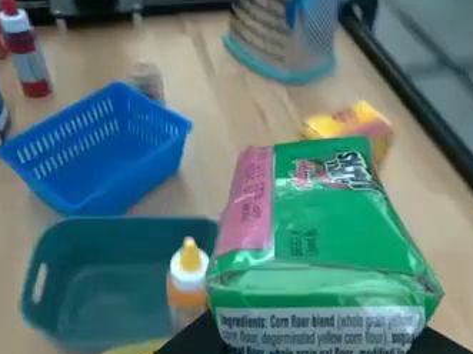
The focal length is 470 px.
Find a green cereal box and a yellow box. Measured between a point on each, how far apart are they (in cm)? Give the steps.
Green cereal box: pixel (325, 287), depth ≈ 7.8 cm
Yellow box: pixel (356, 120), depth ≈ 38.1 cm
Difference in the image plane ≈ 12.6 cm
Depth difference = 38.1 - 7.8 = 30.3 cm
Straight-line distance = √(difference in the image plane² + depth difference²) = √(12.6² + 30.3²) = 32.8 cm
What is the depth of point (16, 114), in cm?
54.1
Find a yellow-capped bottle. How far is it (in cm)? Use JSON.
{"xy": [187, 300], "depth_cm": 32.1}
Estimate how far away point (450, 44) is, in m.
2.413
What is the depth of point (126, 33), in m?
0.667
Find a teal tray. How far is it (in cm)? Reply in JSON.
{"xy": [93, 290], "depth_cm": 40.3}
